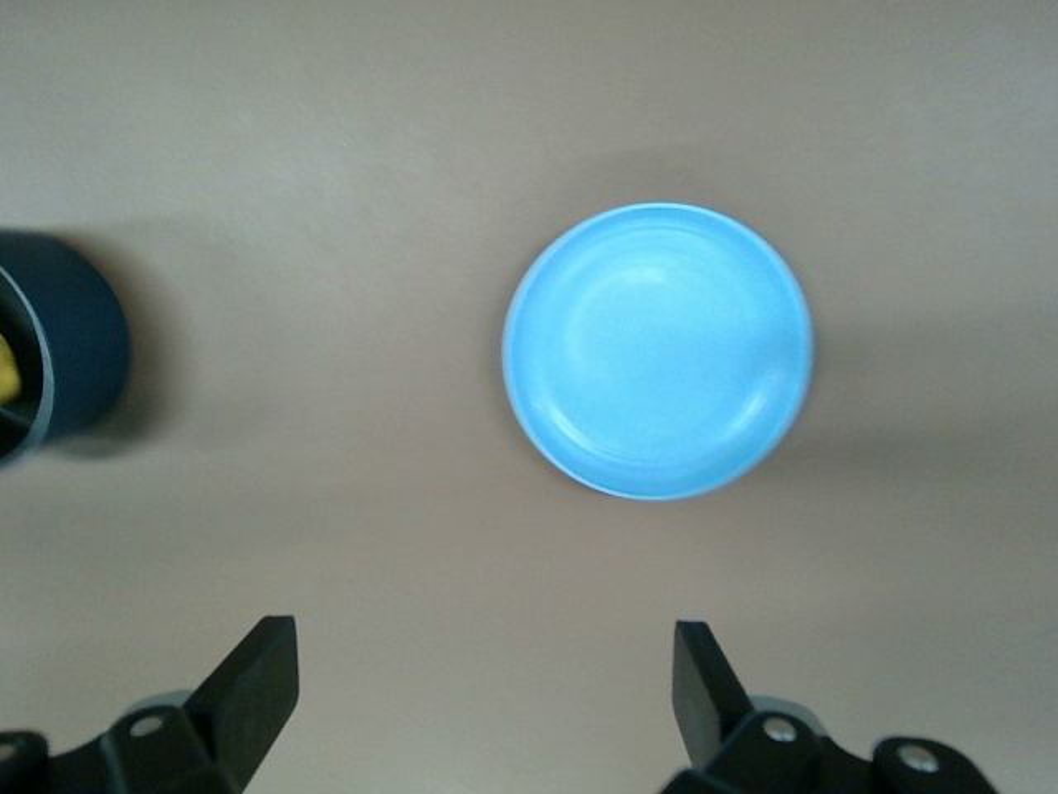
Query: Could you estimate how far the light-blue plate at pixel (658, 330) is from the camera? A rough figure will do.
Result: Estimated at 44 centimetres.
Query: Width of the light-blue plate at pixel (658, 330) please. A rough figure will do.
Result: Roughly 20 centimetres.
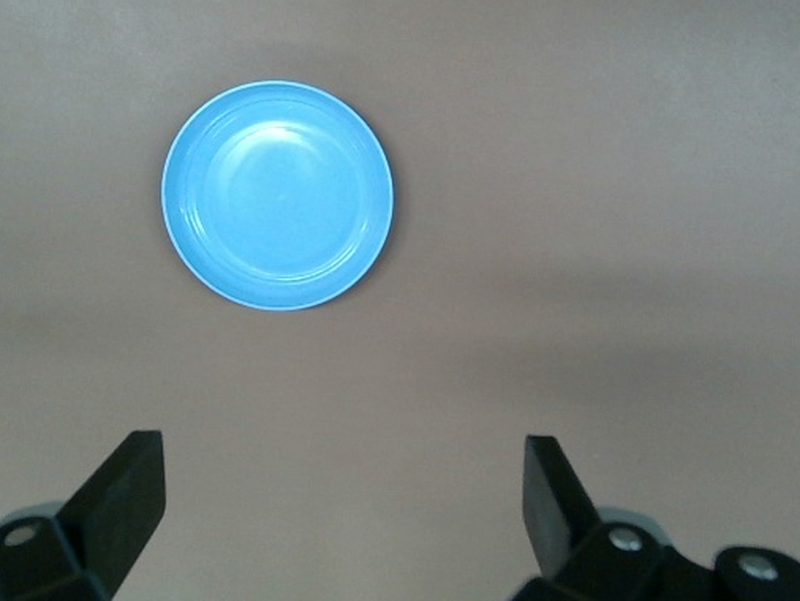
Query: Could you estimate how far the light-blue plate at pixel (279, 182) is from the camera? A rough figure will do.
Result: Estimated at 54 centimetres.
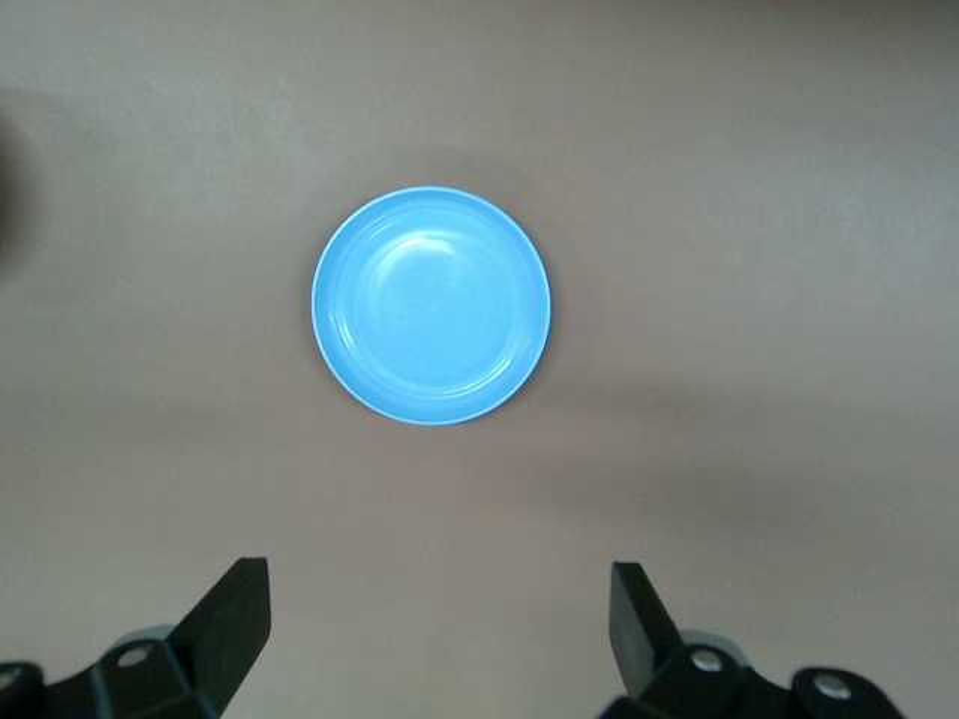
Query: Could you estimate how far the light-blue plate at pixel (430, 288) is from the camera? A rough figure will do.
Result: Estimated at 50 centimetres.
